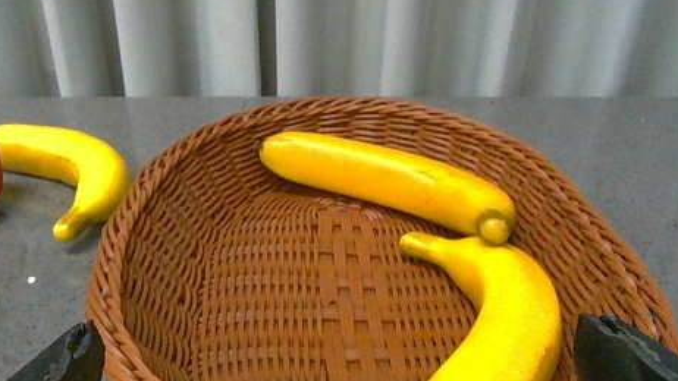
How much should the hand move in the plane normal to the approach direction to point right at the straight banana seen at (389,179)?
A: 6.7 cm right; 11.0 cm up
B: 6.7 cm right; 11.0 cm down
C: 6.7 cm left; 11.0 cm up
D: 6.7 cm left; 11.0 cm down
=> B
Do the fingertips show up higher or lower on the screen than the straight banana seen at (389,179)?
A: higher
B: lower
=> B
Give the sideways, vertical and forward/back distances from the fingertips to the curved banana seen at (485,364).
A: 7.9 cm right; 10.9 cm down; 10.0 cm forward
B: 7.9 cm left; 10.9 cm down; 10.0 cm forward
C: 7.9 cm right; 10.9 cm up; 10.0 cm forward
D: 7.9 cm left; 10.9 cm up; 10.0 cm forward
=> A
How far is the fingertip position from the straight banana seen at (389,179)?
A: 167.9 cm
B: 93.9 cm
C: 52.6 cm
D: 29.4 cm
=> D
